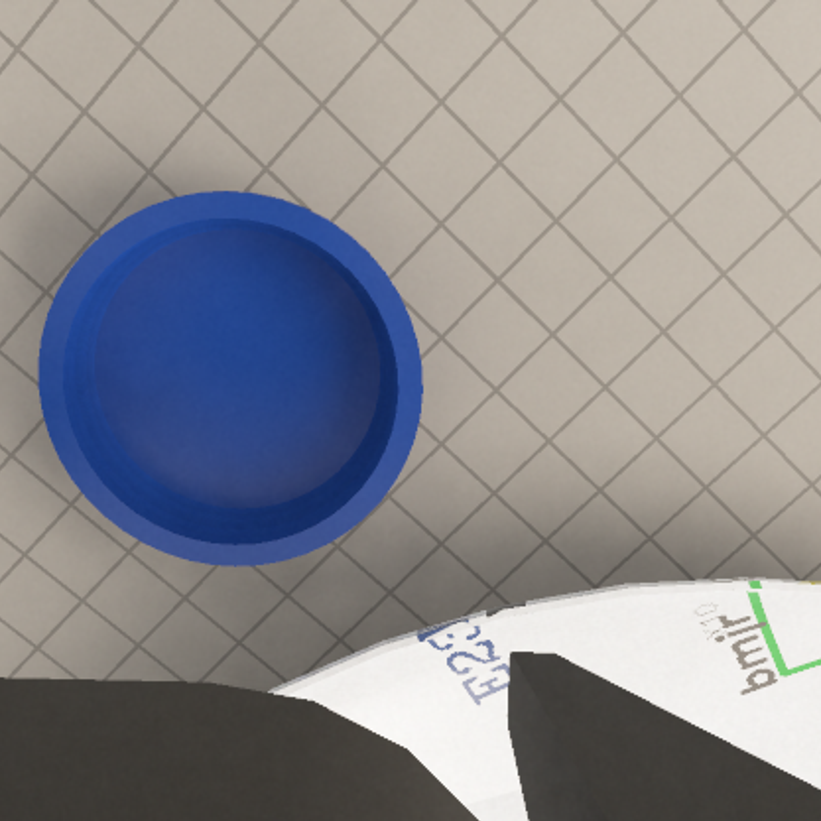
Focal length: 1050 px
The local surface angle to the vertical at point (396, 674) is 64°.
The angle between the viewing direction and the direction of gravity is 15°.
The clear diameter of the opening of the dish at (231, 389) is 2 inches.
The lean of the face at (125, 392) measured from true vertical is 90°.
